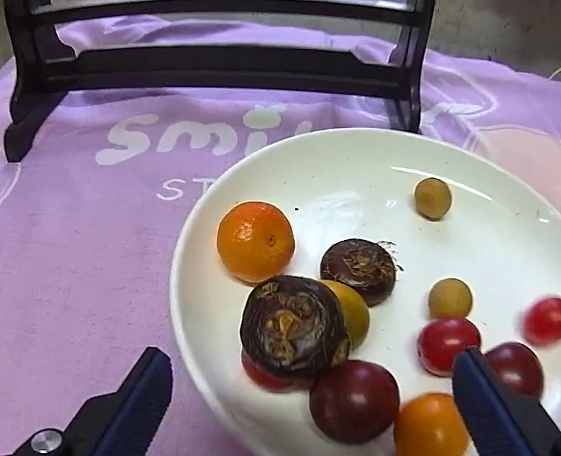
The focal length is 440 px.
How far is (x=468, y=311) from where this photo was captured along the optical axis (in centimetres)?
21.7

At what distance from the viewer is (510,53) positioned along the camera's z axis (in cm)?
89.9

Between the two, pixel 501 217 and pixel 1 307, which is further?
pixel 501 217

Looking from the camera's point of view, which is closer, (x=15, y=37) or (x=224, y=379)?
(x=224, y=379)

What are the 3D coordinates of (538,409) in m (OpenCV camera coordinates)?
(0.057, 0.040, 0.078)

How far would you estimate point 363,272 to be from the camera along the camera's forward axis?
0.225 m

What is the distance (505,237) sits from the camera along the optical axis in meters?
0.272

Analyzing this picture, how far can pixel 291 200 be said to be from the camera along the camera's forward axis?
0.288 metres

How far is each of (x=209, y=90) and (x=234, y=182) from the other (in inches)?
6.29

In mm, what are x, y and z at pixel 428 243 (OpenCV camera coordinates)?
(97, 10, 272)

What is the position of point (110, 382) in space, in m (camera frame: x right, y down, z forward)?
(-0.089, 0.079, 0.203)

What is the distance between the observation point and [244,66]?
1.156 feet

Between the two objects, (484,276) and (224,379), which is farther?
(484,276)

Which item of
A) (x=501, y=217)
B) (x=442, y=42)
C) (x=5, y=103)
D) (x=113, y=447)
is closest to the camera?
(x=113, y=447)

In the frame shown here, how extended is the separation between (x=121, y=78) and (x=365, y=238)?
0.261 m

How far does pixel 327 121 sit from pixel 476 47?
77.7 centimetres

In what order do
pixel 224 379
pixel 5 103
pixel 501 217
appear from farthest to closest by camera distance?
pixel 5 103
pixel 501 217
pixel 224 379

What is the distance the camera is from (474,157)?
0.294m

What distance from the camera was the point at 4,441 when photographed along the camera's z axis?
171 mm

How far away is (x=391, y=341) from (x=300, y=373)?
0.079 metres

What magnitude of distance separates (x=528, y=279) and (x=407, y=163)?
0.392 feet

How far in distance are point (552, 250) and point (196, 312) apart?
23.0cm

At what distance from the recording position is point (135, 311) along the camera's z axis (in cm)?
23.2
